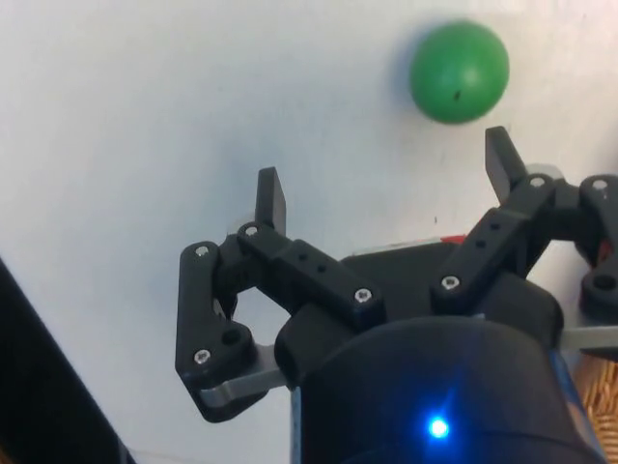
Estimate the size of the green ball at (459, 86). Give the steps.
Real size ≈ 4.2 cm
Opposite edges: (459, 21), (459, 122)
Apparent size = 122 − 21 = 101 px
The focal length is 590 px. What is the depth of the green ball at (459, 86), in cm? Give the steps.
Depth = focal length × real size / apparent size = 590 × 4.2 / 101 = 24.5 cm
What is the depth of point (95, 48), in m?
0.298
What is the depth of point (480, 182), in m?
0.331
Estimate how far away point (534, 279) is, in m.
0.376
